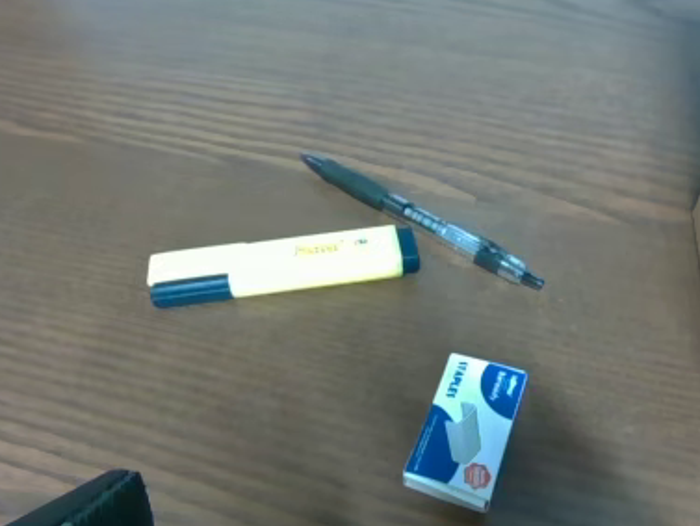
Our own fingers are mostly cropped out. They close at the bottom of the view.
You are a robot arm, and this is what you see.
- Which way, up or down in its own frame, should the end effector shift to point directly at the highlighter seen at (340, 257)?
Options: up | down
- down
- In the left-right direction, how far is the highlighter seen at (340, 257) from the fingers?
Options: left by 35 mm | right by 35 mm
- left by 35 mm
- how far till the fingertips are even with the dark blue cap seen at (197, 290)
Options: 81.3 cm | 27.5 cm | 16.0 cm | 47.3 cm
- 16.0 cm
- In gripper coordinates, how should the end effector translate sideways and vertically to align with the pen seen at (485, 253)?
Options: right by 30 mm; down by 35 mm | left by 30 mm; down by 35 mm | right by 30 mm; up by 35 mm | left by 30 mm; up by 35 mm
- right by 30 mm; down by 35 mm
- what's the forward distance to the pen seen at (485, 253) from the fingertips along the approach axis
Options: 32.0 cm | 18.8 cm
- 18.8 cm
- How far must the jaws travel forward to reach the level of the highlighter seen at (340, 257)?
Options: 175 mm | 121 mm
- 175 mm
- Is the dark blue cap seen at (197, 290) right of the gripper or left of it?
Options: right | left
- left
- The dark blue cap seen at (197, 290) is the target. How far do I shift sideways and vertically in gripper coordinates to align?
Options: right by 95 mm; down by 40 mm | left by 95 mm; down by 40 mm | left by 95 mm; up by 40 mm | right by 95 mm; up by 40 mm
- left by 95 mm; down by 40 mm
